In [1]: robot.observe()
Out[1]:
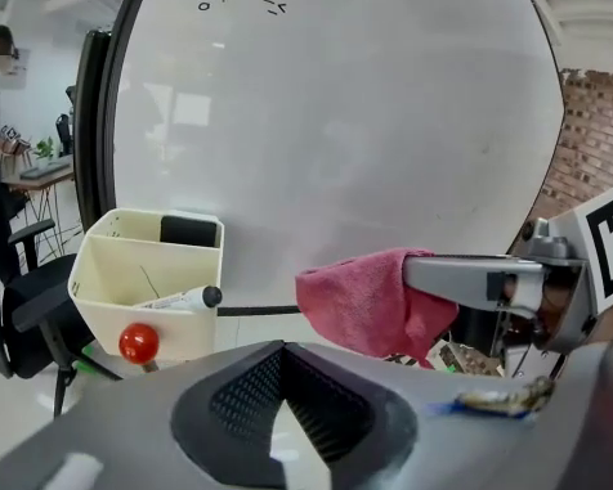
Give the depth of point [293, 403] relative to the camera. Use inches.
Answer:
3.8 inches, roughly.
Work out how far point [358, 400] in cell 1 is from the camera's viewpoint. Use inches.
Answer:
Point [358, 400] in cell 1 sits about 2.3 inches away.
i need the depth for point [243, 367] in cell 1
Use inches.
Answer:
Estimated at 2.9 inches.
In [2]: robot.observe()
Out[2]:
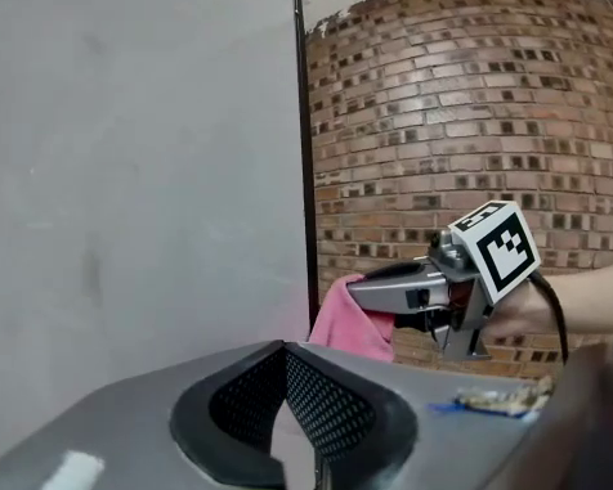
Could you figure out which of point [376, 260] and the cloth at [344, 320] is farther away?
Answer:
Point [376, 260], I'd say.
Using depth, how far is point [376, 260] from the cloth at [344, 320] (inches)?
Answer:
Straight line: 23.5 inches.
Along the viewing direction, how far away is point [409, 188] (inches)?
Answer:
25.1 inches, roughly.
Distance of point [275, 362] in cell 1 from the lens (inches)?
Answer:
Maybe 3.7 inches.
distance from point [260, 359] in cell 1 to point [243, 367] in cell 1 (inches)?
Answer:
Just about 0.5 inches.
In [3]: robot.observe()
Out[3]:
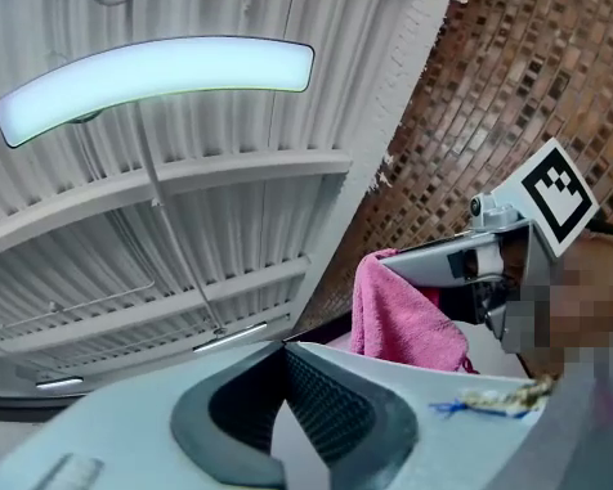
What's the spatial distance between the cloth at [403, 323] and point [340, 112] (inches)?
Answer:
I'd say 57.7 inches.
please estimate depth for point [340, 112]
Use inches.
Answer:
Estimated at 47.8 inches.
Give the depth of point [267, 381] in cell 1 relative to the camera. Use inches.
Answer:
Roughly 3.5 inches.
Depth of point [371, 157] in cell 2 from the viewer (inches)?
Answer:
27.3 inches or so.
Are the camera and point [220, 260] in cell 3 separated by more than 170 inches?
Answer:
No.
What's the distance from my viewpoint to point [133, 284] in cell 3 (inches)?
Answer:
Close to 57.2 inches.
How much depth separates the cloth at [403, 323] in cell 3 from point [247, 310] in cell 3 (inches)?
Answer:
Depth difference is 116.5 inches.
